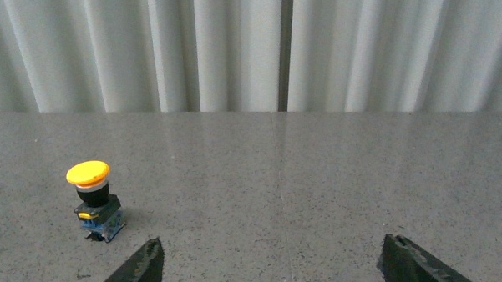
Estimate the distance between the fingertips and the yellow cap at (90, 173). Measure in mm.
Answer: ~255 millimetres.
